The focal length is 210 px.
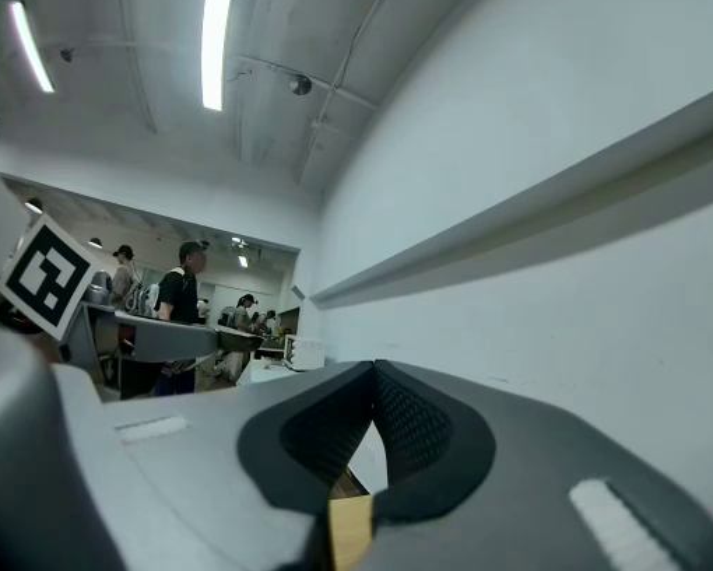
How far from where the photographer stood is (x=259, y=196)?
2.519 meters

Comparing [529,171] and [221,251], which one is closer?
[529,171]

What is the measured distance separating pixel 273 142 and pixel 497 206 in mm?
2745

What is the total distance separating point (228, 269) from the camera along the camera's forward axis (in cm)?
526.4

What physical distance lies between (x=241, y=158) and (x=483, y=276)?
3.133m

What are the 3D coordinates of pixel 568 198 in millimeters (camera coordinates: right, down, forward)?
(548, -210, 364)

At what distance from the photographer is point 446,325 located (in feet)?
2.569

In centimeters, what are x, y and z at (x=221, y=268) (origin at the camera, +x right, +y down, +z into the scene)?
(-363.0, -38.9, 522.2)

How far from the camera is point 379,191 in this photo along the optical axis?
115.7cm

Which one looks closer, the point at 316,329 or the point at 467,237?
the point at 467,237

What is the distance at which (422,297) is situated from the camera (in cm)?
93.1

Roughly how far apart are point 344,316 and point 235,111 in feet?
8.531

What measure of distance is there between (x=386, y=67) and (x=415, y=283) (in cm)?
162.7

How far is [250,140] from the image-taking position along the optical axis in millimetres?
2085

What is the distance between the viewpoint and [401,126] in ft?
3.302

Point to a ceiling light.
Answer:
(214, 44)

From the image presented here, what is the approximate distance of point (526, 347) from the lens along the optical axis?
48.5 cm

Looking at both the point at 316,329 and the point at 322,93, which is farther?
the point at 316,329
